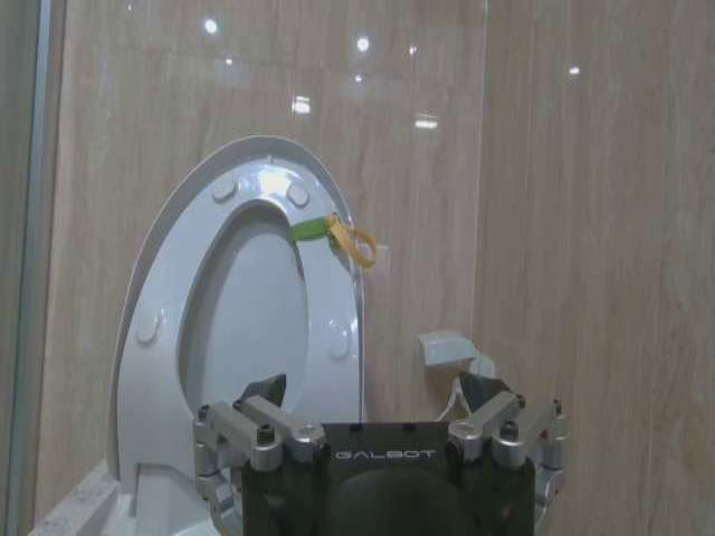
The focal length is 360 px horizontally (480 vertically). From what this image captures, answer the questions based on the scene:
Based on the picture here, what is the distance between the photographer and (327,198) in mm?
621

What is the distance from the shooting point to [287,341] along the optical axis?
609 millimetres

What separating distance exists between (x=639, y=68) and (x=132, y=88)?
1045mm

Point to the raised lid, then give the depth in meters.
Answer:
(251, 314), 0.620 meters

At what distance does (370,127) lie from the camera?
36.17 inches

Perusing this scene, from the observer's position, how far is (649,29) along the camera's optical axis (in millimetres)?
429

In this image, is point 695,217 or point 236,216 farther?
point 236,216

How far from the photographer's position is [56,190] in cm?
88.4

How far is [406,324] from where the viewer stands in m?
0.883

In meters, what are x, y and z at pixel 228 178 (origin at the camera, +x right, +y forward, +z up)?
(-0.232, 0.636, 0.131)

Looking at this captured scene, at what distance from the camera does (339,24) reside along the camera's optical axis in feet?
3.042

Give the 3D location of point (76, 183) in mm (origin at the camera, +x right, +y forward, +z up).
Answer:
(-702, 886, 174)

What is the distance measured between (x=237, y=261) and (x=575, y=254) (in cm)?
55.2

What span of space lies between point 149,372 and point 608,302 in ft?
2.101

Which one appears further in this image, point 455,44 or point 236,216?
point 455,44

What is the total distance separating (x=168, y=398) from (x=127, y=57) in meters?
0.745

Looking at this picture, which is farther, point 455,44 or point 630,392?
point 455,44

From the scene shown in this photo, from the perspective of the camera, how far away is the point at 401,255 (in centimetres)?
89.7
